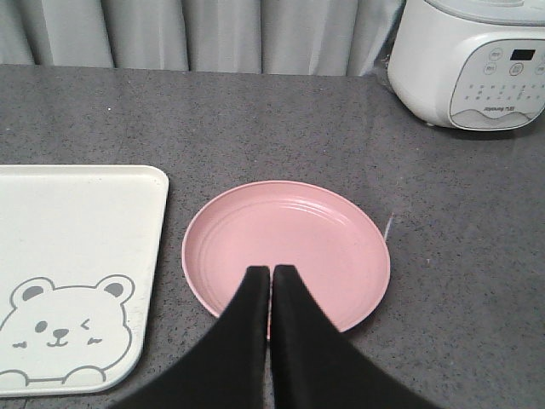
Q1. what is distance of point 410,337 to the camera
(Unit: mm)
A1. 374 millimetres

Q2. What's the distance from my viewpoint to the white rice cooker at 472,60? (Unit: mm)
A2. 541 millimetres

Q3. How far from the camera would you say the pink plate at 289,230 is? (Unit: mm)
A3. 452 millimetres

